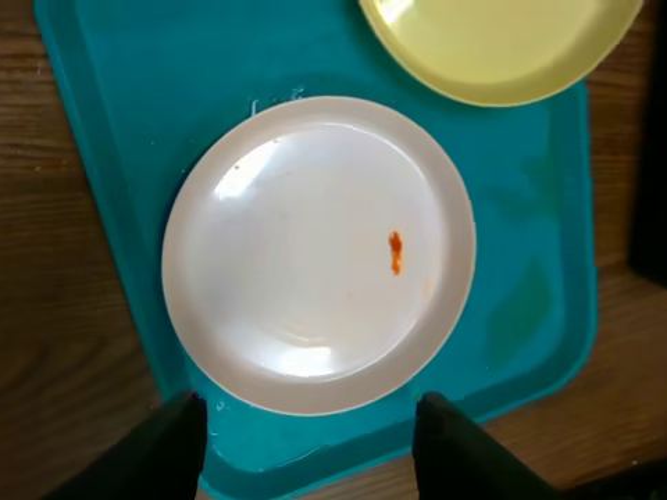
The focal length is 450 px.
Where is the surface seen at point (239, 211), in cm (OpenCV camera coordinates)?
(-5.2, -2.1, 24.8)

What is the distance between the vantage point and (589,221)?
323 millimetres

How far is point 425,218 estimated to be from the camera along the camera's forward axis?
0.290m

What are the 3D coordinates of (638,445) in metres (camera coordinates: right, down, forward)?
(0.271, 0.174, 0.411)

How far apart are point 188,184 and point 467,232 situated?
6.74 inches

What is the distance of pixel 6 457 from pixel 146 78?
0.737 ft

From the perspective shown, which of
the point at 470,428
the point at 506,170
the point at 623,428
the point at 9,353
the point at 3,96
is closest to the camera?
the point at 470,428

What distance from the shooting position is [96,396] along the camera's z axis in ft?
0.827

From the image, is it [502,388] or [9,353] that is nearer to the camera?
[9,353]

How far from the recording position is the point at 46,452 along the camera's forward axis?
24.9 centimetres

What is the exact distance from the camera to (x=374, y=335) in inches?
11.57

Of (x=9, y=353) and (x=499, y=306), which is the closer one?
(x=9, y=353)

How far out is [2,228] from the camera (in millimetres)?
221

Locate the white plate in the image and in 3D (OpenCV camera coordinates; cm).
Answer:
(320, 253), at (-0.8, 0.2, 27.1)

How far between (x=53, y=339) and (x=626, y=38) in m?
0.414

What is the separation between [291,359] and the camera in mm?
278

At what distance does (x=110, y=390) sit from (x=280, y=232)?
5.30 inches

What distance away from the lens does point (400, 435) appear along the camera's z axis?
315mm
